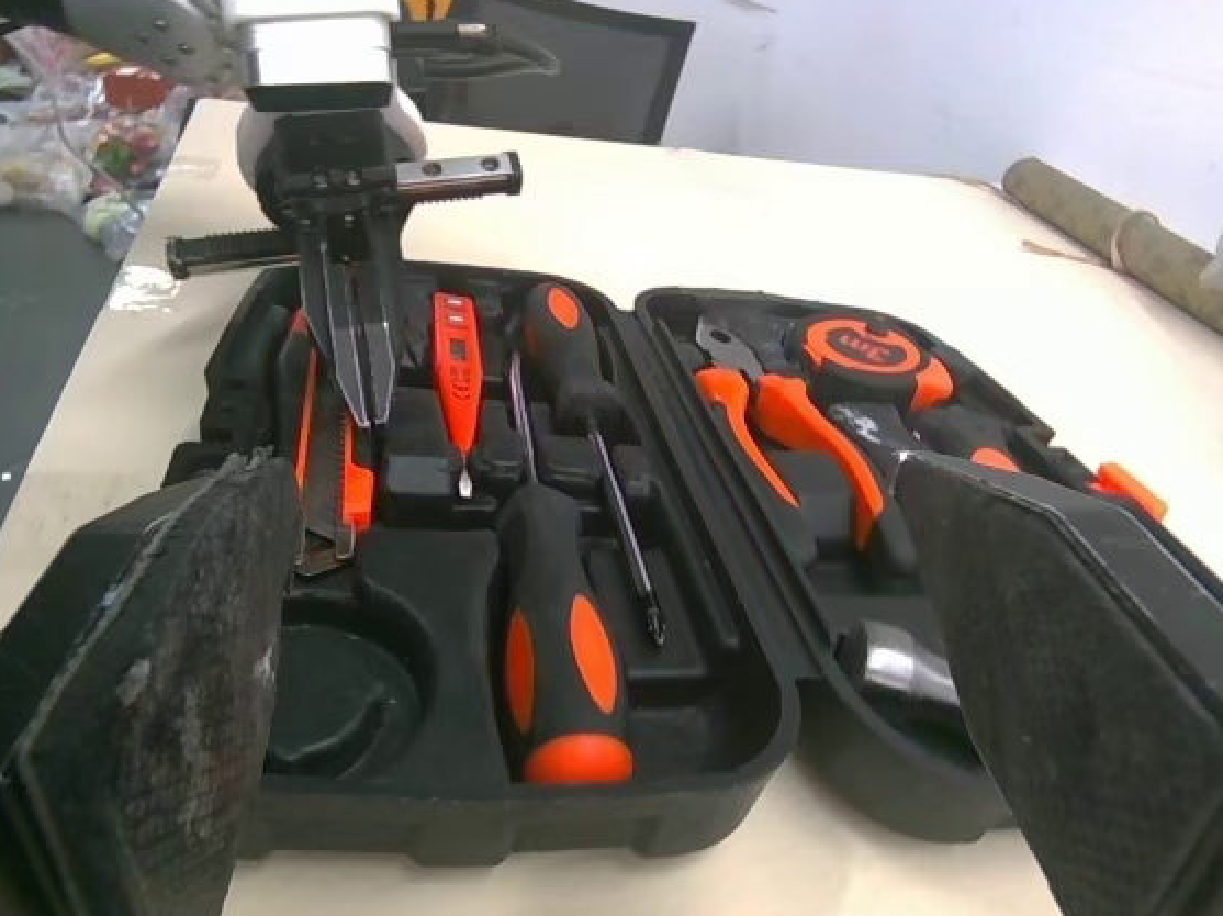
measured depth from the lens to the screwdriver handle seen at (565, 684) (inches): 7.6
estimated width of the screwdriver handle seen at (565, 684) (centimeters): 2.4
